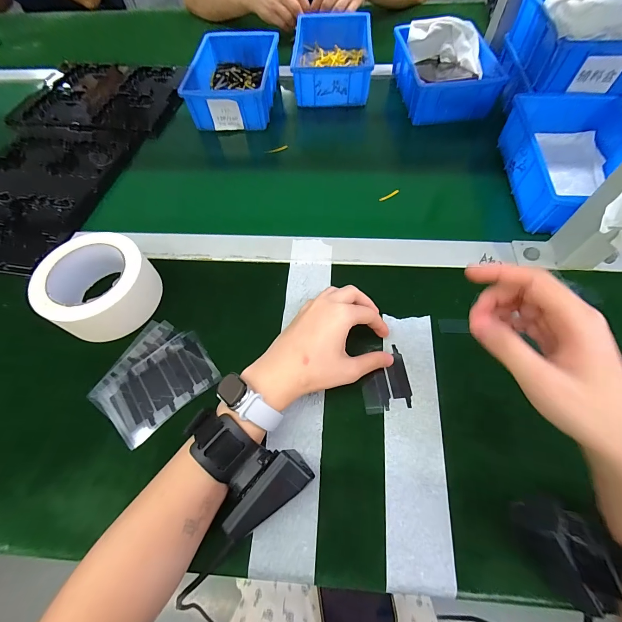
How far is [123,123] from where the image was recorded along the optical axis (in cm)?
54.8

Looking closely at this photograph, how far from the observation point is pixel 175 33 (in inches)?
33.75

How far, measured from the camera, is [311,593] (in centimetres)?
34.9

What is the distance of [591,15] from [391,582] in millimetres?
698

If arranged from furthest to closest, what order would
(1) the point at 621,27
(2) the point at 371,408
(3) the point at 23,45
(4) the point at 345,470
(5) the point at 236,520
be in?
(3) the point at 23,45
(1) the point at 621,27
(2) the point at 371,408
(4) the point at 345,470
(5) the point at 236,520

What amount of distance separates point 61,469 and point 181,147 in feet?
1.636

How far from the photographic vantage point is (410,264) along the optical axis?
0.376m

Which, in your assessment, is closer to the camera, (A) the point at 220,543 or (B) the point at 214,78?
(A) the point at 220,543

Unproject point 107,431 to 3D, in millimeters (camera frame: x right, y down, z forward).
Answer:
(-193, 114, 292)

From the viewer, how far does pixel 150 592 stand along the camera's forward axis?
8.03 inches

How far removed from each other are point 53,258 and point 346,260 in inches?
12.75

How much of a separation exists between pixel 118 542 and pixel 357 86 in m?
0.663

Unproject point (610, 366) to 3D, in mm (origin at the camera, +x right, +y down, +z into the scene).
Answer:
(172, 32, 177)

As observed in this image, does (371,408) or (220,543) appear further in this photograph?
(371,408)

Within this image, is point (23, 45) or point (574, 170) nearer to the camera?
point (574, 170)

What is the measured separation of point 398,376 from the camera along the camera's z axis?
12.21 inches

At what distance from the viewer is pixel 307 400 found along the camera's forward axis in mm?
301

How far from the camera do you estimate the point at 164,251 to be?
398 mm

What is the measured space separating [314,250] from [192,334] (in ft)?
0.589

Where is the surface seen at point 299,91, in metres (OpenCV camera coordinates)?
(-0.021, -0.386, 0.541)

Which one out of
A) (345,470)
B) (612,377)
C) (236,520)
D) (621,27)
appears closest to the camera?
(612,377)

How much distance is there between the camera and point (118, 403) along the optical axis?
0.306m

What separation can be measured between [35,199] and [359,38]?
65.8cm
